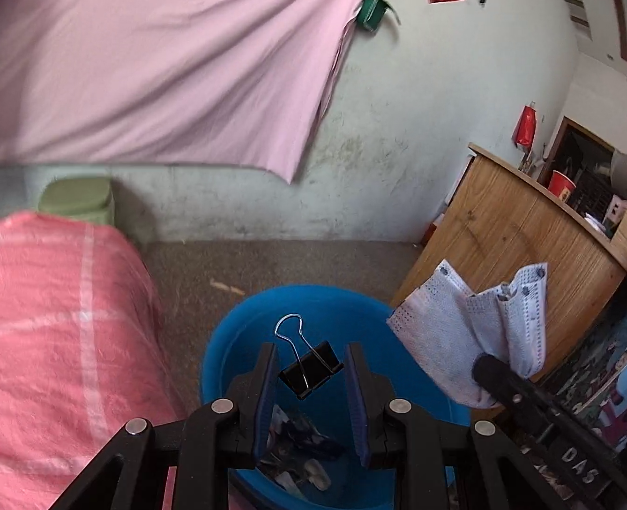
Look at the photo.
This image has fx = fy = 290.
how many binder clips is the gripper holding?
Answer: just one
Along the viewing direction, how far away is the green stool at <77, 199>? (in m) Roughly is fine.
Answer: 0.56m
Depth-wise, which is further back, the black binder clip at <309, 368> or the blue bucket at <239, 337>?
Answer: the blue bucket
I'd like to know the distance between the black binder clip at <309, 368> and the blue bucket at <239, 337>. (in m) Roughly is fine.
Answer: 0.17m
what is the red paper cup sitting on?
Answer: the wooden cabinet
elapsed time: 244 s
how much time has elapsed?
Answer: 244 s
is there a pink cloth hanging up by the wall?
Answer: yes, a pink cloth is hanging by the wall.
